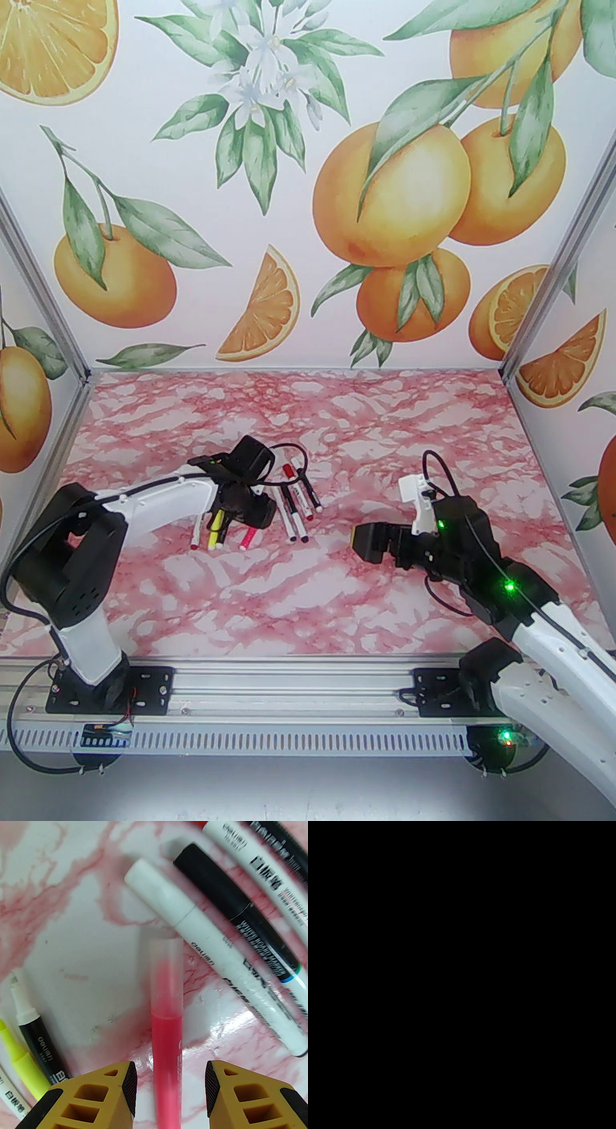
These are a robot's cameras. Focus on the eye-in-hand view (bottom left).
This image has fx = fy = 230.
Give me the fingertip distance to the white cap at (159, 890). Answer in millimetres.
It's 74 millimetres.

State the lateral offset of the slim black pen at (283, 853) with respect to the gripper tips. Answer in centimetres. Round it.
Around 7 centimetres to the right.

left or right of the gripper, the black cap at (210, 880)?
Going by the photo, right.

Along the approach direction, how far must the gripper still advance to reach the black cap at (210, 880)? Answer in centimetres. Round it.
Around 4 centimetres to go.

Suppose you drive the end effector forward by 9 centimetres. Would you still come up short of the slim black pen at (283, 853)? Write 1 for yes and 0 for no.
0

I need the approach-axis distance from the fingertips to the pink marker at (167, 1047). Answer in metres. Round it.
Roughly 0.01 metres ahead of the tips.

